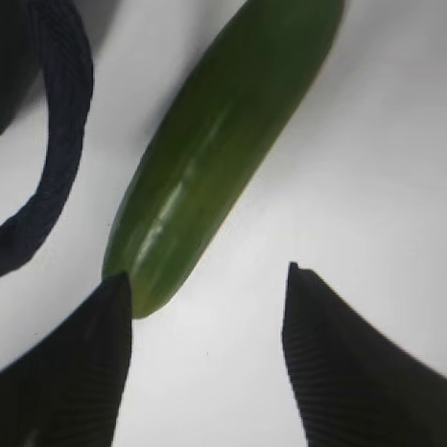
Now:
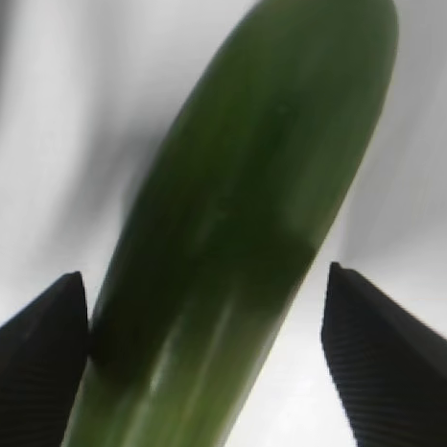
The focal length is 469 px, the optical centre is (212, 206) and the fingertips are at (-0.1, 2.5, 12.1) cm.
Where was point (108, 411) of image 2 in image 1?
[151, 195]
